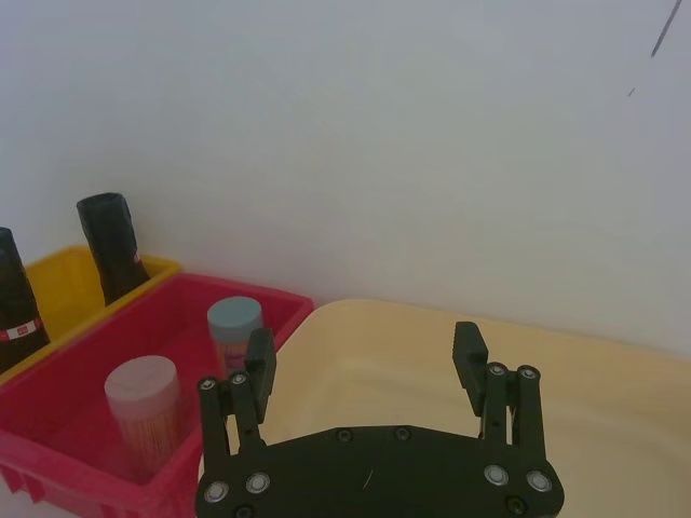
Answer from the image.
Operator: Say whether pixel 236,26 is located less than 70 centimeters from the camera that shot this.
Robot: yes
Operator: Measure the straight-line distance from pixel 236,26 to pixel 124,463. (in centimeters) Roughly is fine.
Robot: ~39 centimeters
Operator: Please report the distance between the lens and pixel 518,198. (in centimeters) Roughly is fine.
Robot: ~36 centimeters
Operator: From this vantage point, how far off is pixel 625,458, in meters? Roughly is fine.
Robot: ~0.34 meters
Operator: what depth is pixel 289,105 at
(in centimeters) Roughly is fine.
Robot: ~39 centimeters
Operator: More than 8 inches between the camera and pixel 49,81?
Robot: yes
